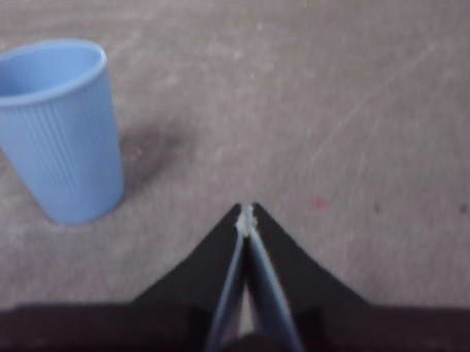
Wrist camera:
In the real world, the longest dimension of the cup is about 0.122 m.
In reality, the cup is 0.069 m wide.
